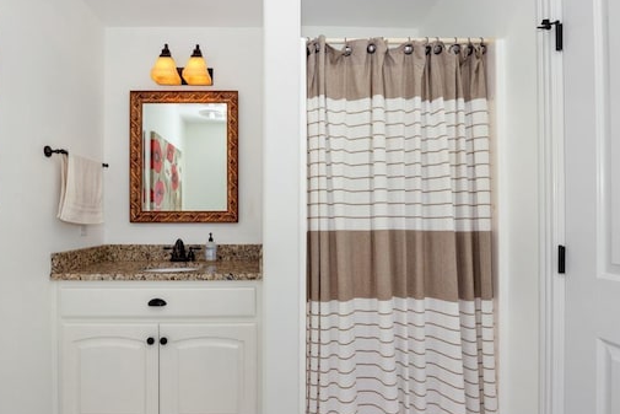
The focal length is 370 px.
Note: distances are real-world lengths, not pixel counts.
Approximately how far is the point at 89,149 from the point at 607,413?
276cm

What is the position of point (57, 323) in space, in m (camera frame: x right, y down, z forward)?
(-1.33, 0.61, 1.84)

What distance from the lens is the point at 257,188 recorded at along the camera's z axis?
262 cm

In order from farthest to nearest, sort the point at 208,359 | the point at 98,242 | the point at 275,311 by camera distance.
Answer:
1. the point at 98,242
2. the point at 208,359
3. the point at 275,311

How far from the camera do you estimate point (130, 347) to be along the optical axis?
6.13 feet

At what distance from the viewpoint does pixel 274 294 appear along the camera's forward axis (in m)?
1.49

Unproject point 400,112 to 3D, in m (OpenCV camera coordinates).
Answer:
(0.38, -0.40, 1.65)

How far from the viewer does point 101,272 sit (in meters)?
1.94

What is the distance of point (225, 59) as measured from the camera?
2.63 metres

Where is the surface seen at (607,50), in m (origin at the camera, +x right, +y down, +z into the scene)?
(0.91, -0.48, 1.26)

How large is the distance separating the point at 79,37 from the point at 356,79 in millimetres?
1751

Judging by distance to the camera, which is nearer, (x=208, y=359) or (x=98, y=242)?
(x=208, y=359)

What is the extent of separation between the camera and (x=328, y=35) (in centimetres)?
274

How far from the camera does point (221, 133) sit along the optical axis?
2584 mm

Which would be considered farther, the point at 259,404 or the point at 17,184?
the point at 259,404

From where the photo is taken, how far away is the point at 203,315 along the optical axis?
6.29ft

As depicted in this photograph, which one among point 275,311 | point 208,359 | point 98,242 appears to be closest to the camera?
point 275,311

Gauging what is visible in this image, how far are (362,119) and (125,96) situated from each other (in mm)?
1825

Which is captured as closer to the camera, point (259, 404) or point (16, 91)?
point (16, 91)

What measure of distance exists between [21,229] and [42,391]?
0.83m

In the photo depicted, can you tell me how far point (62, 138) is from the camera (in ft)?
6.45

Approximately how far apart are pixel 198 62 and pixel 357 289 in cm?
173

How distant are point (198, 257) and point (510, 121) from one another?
77.5 inches
